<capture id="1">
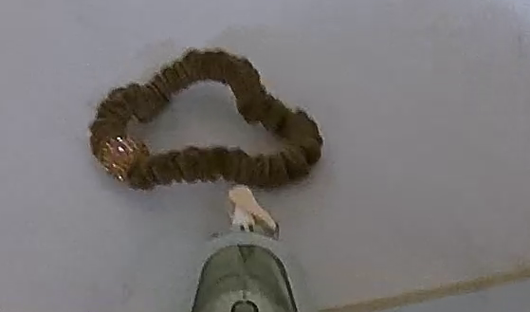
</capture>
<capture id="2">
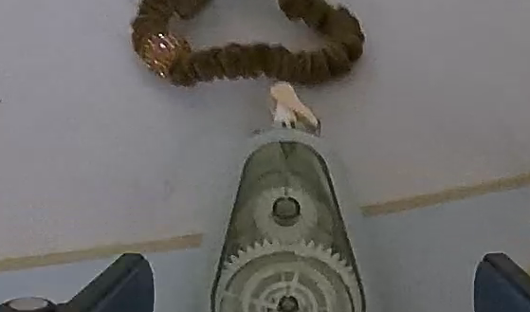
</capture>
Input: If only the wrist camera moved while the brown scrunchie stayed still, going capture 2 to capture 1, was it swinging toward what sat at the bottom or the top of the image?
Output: the top
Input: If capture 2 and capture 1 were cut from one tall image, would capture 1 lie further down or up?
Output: up
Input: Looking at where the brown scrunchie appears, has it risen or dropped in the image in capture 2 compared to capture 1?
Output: risen
